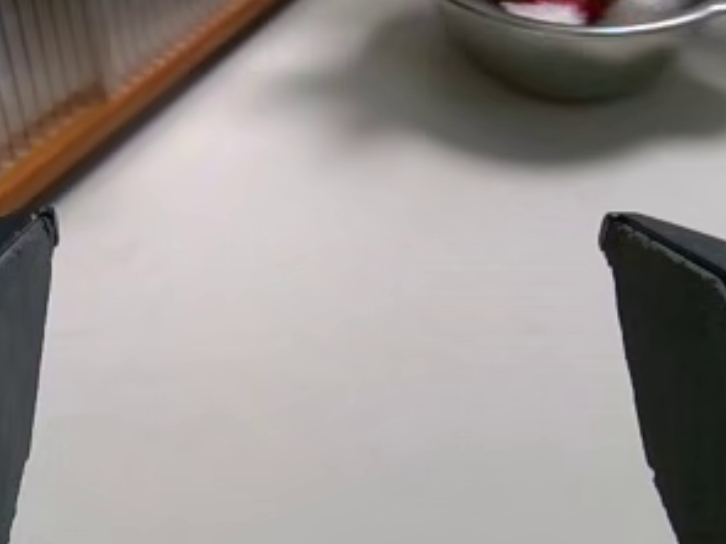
what depth is the spot at 178,33 at
Roughly is fine. -> Roughly 15 inches.
how far away is the spot at 702,301 from the camera in this shot
Roughly is fine. -> Roughly 4 inches.
Depth of the spot at 665,466 from the viewer? Roughly is fine. -> Roughly 4 inches.
What is the true 3D distance from the spot at 178,33 to the spot at 626,102? Roughly is fine. -> Roughly 7 inches.
Check whether the distance from the camera to the spot at 20,230 is below 9 inches. -> Yes.
